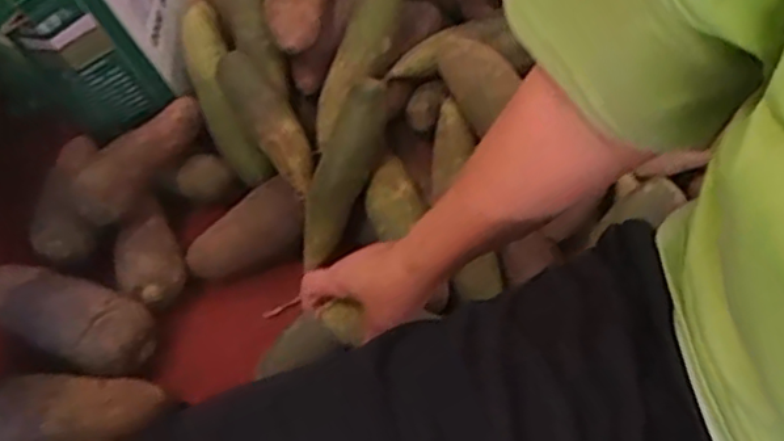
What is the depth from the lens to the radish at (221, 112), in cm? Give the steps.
Edge pixels: (187, 4), (253, 187)
Physical size across the line of sight ≈ 21.2 cm
Size in the image = √((253 - 187)² + (187 - 4)²) = 195 px
Focal length ≈ 770 px
Distance from the camera = focal length × physical size / size in the image = 770 × 21.2 / 195 = 83.7 cm
